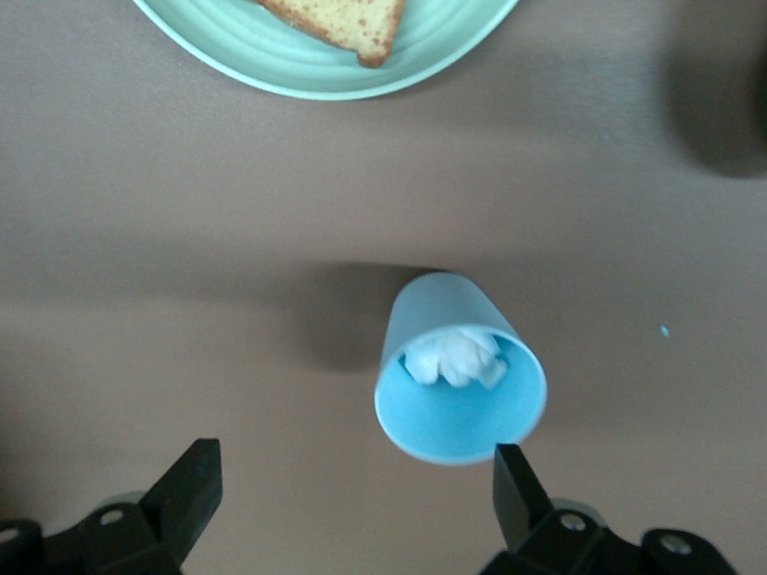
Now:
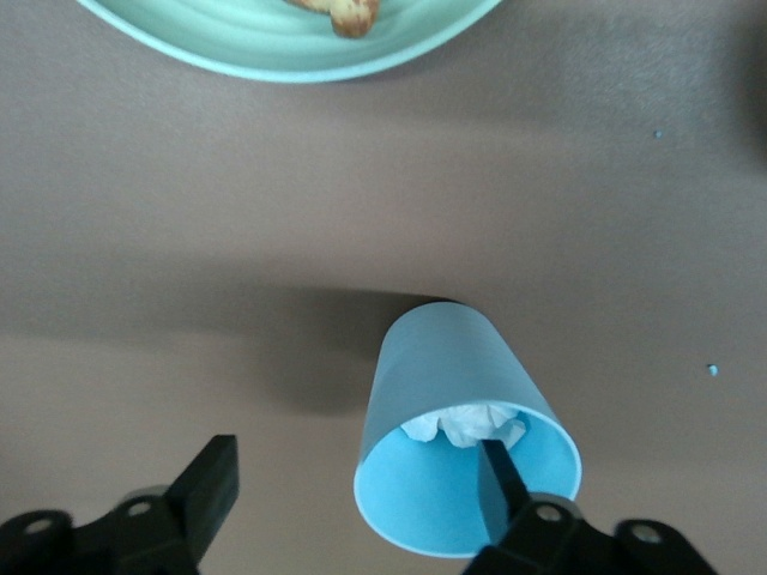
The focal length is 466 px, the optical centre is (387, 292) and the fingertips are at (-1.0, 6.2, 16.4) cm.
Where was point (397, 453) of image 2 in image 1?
[408, 393]
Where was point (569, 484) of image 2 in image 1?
[533, 405]
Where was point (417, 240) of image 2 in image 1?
[420, 222]
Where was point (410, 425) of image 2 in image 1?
[415, 368]
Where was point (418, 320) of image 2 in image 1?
[421, 285]
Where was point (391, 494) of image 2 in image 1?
[404, 419]
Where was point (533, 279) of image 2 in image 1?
[514, 254]
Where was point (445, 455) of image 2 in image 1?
[446, 396]
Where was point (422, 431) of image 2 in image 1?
[425, 373]
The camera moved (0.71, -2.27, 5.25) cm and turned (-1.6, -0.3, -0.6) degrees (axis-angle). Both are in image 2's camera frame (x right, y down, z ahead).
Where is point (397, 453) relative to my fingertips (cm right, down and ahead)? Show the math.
In image 1: (408, 393)
Lens distortion: small
Without the rotation = (408, 393) rotated by (1.6, 0.3, 0.6) degrees = (409, 380)
Shift in y = 380 - 453 = -73 px
Pixels from centre = 380 - 292 = 88 px
Depth = (focal length * move down - pixels from centre * move ahead) / shift = (466 * (-2.27) - 88 * 5.25) / (-73) = (-1057.82 - 462) / (-73) = -1519.82 / (-73) = 20.8 cm
Right of the camera = (x - centre x) * depth / focal length = (397 - 387) * 20.8 / 466 = 0.4 cm
Down from the camera = (y - centre y) * depth / focal length = (453 - 292) * 20.8 / 466 = 7.2 cm
Offset = (right, down, depth) - fingertips = (0.4, 7.2, 20.8) - (-1.0, 6.2, 16.4) = (1.4, 1.0, 4.4) cm
Would the fingertips close on that exact spot? no
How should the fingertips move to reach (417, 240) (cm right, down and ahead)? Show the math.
In image 1: (420, 222)
Lens distortion: small
Without the rotation = (420, 222) rotated by (1.6, 0.3, 0.6) degrees = (423, 209)
Shift in y = 209 - 240 = -31 px
Pixels from centre = 209 - 292 = -83 px
Depth = (focal length * move down - pixels from centre * move ahead) / shift = (466 * (-2.27) - (-83) * 5.25) / (-31) = (-1057.82 - (-435.75)) / (-31) = -622.07 / (-31) = 20.1 cm
Right of the camera = (x - centre x) * depth / focal length = (417 - 387) * 20.1 / 466 = 1.3 cm
Down from the camera = (y - centre y) * depth / focal length = (240 - 292) * 20.1 / 466 = -2.2 cm
Offset = (right, down, depth) - fingertips = (1.3, -2.2, 20.1) - (-1.0, 6.2, 16.4) = (2.3, -8.4, 3.7) cm
Would the fingertips close on that exact spot? no
